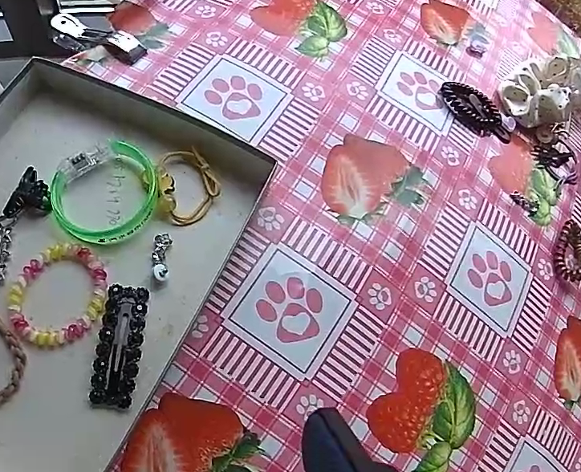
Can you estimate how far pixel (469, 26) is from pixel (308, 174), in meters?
0.298 meters

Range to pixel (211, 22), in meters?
0.425 meters

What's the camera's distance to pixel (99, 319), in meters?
0.305 meters

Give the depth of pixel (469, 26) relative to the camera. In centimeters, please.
50.1 centimeters

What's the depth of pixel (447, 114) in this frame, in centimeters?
43.9 centimeters

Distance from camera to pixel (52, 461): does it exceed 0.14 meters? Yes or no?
yes

